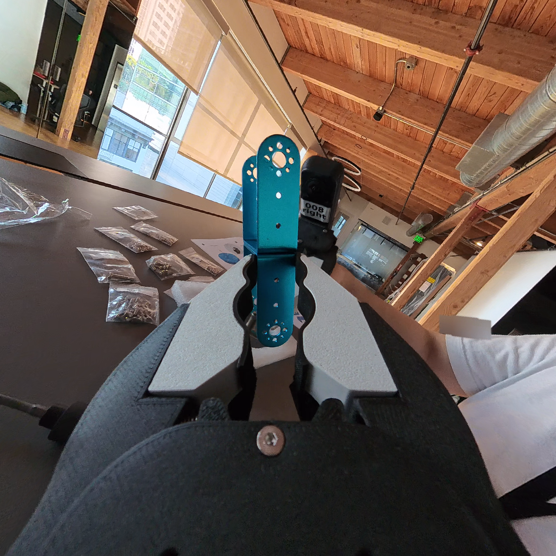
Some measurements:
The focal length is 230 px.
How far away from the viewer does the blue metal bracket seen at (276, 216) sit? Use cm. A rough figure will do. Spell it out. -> Thirteen centimetres.
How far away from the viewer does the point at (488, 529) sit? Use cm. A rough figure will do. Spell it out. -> Four centimetres.
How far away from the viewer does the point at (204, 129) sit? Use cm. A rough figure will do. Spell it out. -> Three hundred seventy-six centimetres.
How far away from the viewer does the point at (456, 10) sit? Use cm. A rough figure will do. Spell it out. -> Two hundred seven centimetres.
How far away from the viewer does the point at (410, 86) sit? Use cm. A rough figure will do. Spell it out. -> Three hundred eighteen centimetres.
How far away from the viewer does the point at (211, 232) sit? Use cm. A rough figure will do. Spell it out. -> Fifty-three centimetres.
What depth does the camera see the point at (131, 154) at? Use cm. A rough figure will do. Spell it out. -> Three hundred thirty-nine centimetres.
